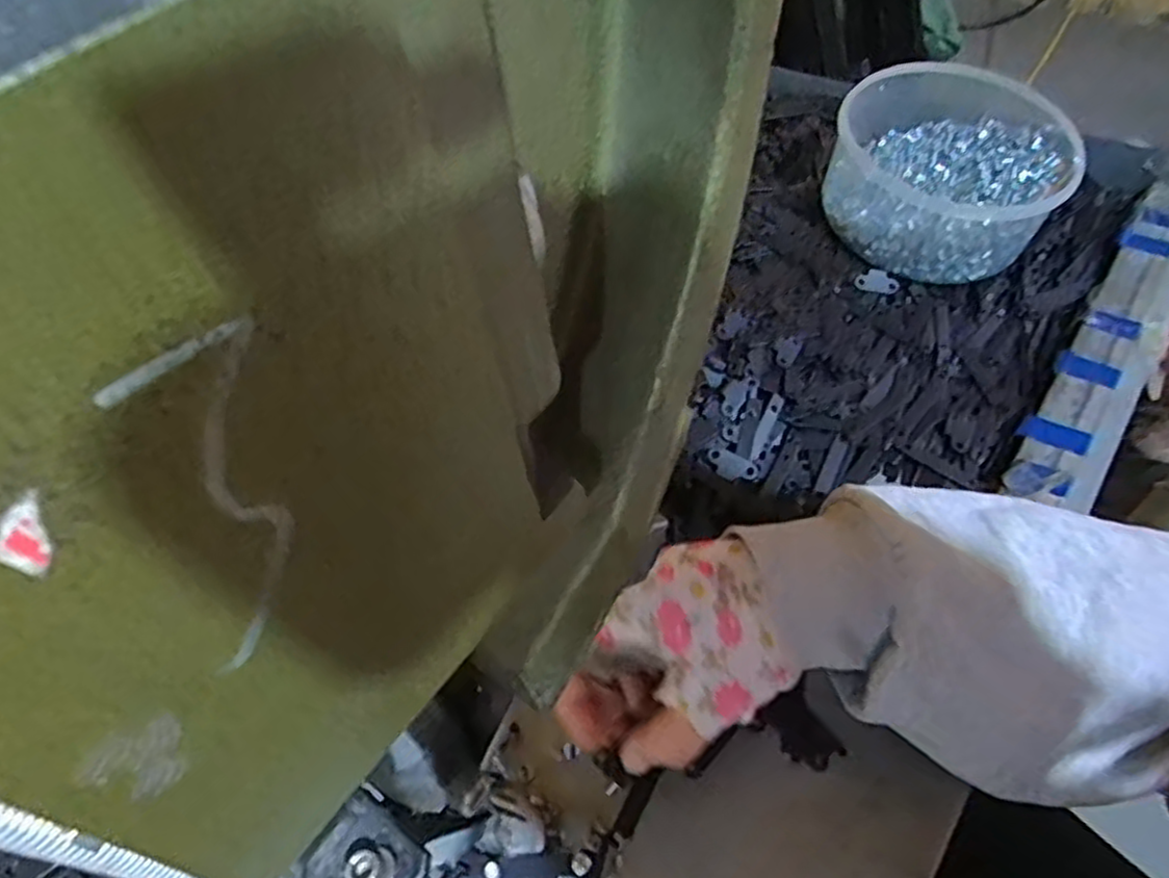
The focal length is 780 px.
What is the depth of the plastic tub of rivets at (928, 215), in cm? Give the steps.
Opposite edges: (824, 174), (1084, 172)
Real size ≈ 17.6 cm
Size in the image = sqrt((1084 - 824)^2 + (174 - 172)^2) = 260 px
Depth = focal length * real size / size in the image = 780 * 17.6 / 260 = 52.8 cm
